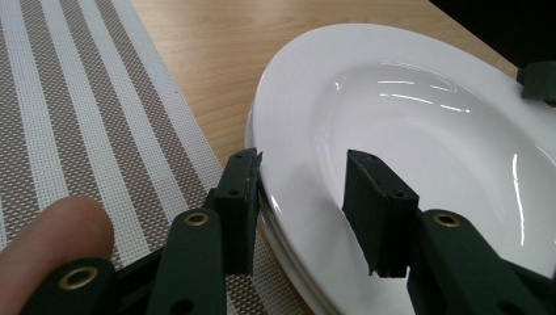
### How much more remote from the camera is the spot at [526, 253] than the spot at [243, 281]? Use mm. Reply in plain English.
The depth of the spot at [526, 253] minus the depth of the spot at [243, 281] comes out to 37 millimetres.

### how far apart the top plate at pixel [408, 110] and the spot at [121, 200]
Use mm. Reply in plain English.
Taking depth into account, the top plate at pixel [408, 110] and the spot at [121, 200] are 181 millimetres apart.

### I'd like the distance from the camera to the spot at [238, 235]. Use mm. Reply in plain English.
The camera is separated from the spot at [238, 235] by 73 millimetres.

